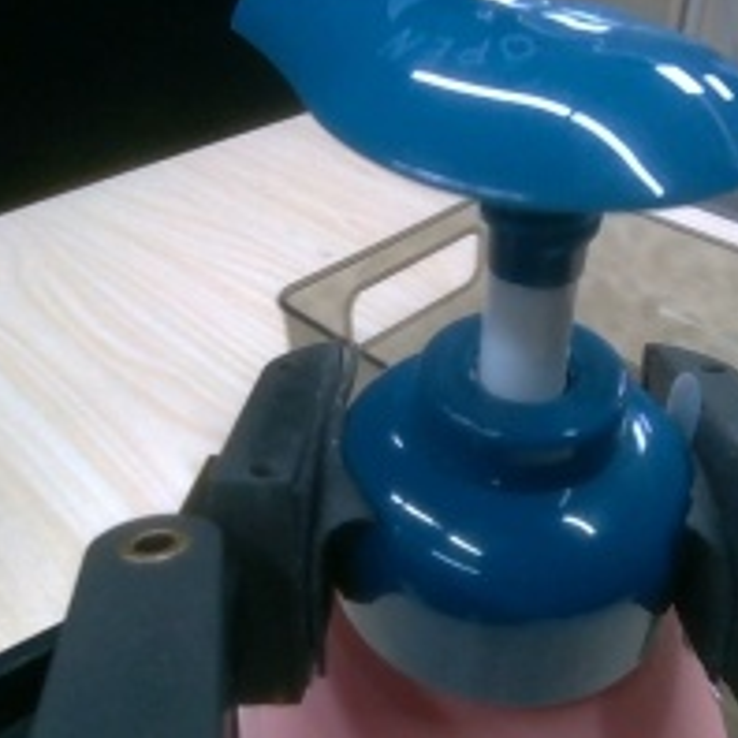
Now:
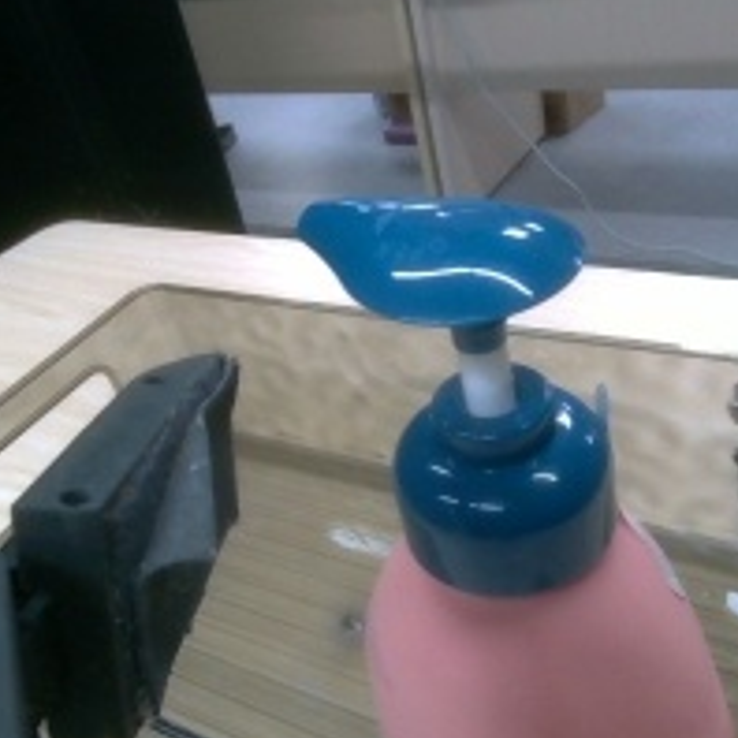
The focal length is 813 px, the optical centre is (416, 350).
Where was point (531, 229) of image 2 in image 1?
moved
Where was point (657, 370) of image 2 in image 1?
out of view
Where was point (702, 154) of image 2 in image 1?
out of view
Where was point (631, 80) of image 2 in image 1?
out of view
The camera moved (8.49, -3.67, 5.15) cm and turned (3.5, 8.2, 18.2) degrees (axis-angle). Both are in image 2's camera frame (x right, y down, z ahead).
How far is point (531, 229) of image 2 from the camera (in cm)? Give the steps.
In image 1: it moved, so can't triangulate
Depth ≈ 11.4 cm
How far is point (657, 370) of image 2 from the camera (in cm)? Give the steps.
In image 1: out of view, so can't triangulate
Depth ≈ 25.0 cm
